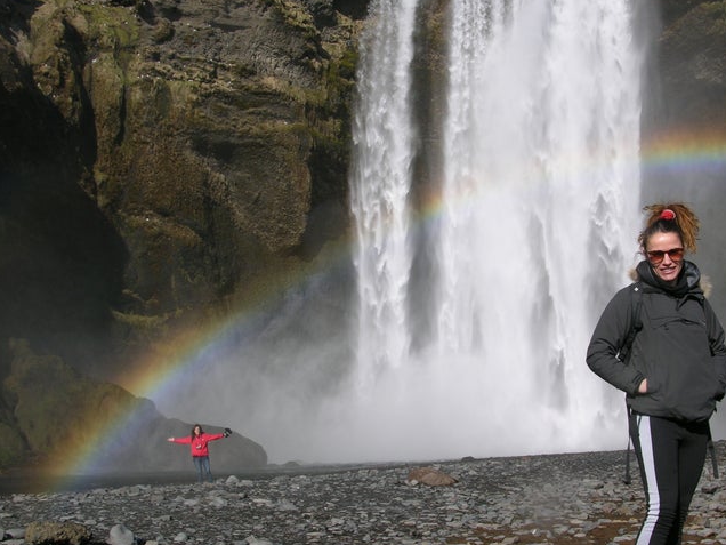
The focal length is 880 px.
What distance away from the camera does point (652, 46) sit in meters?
29.5

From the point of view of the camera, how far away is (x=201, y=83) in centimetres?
3356

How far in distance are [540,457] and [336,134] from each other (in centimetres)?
1985

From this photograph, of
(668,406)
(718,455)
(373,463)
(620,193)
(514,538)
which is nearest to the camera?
(668,406)

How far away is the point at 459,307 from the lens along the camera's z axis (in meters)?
33.0

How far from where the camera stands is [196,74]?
33.8 metres

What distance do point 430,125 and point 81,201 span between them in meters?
13.6

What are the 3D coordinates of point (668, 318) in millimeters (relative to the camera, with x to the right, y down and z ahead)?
(1735, 259, 4892)

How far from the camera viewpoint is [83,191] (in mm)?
32594

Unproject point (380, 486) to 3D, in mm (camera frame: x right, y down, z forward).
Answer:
(267, 3205, 13066)

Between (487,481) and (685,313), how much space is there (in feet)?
29.5

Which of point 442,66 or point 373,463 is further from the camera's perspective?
point 442,66

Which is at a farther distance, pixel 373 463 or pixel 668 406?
pixel 373 463

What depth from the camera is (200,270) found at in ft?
111

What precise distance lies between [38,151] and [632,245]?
20715mm

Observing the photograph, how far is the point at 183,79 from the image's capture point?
33.6 metres

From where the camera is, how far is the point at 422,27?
35.2 metres

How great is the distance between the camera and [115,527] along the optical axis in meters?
8.25

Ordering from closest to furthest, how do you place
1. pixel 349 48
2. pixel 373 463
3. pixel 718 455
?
1. pixel 718 455
2. pixel 373 463
3. pixel 349 48

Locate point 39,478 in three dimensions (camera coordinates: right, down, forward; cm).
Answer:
(-818, 521, 2246)

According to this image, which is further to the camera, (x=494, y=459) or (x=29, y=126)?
(x=29, y=126)

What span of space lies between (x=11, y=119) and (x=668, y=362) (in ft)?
95.4

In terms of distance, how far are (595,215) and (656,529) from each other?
26.2 meters
